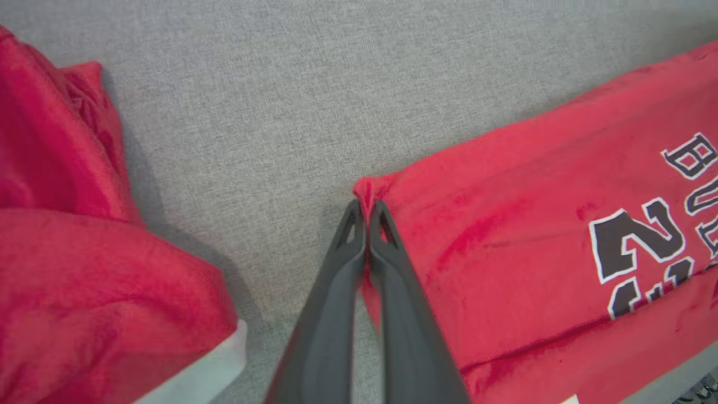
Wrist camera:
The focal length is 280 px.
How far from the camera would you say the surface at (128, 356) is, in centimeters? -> Depth: 8.3 centimeters.
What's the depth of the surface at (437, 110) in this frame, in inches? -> That's 6.5 inches.
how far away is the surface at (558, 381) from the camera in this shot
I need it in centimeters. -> The depth is 14.7 centimeters.
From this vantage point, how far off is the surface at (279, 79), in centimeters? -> Its depth is about 15.5 centimeters.
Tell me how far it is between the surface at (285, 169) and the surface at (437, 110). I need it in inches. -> Approximately 3.8 inches.
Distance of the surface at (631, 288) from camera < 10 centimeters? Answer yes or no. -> No.
